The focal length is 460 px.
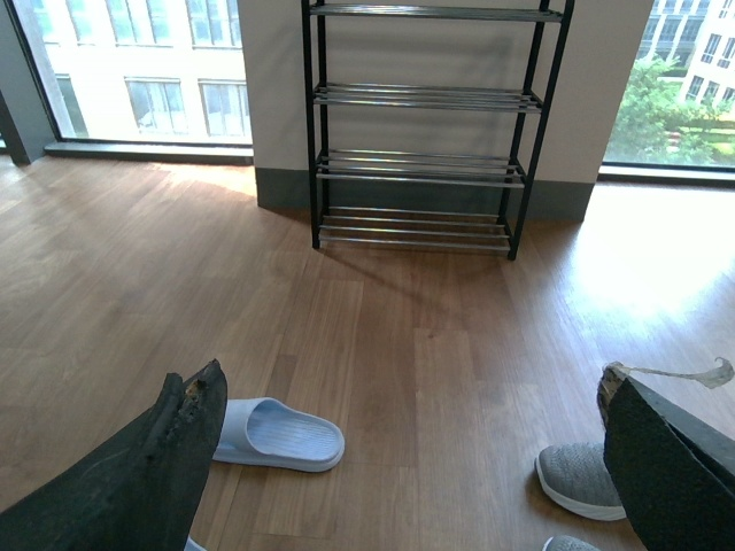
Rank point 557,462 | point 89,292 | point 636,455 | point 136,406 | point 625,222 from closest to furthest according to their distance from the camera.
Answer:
point 636,455 → point 557,462 → point 136,406 → point 89,292 → point 625,222

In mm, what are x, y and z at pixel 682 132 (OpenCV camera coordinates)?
(1099, -520, 1578)

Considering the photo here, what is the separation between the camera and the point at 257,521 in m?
0.581

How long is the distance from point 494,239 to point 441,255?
17.4 cm

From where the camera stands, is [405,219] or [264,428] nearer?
[264,428]

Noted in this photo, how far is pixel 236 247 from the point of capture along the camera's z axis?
116.8 cm

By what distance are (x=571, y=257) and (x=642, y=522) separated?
113.1cm

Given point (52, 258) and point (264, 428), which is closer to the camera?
point (264, 428)

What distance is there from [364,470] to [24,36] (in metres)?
1.840

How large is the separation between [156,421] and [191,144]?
73.21 inches

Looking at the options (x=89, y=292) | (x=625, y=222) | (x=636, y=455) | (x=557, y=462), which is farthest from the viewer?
(x=625, y=222)

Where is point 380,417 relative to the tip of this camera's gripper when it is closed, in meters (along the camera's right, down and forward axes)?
(0.012, 0.190, 0.612)

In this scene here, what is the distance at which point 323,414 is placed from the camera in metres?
0.716

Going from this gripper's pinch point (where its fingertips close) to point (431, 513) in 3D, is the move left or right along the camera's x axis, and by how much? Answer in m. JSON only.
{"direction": "right", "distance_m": 0.074}

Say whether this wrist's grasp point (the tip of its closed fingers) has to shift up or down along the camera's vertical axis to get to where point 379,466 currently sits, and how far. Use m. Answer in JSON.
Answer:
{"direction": "down", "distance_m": 0.240}

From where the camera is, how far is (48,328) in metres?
0.892

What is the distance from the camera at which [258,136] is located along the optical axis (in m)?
1.256

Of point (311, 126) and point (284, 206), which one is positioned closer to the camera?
point (311, 126)

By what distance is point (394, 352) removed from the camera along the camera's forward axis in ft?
2.734

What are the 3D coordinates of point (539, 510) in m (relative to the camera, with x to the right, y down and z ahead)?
(0.225, 0.298, 0.593)

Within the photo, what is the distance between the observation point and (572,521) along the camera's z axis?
58.0cm

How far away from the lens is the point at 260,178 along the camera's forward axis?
4.324 ft

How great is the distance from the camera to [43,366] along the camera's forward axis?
805 millimetres

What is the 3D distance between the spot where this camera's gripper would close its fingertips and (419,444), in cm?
61.5

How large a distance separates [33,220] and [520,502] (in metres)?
1.423

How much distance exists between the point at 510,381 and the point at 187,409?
0.757 metres

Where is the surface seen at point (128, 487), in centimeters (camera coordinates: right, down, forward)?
(-3.4, 2.9, 6.5)
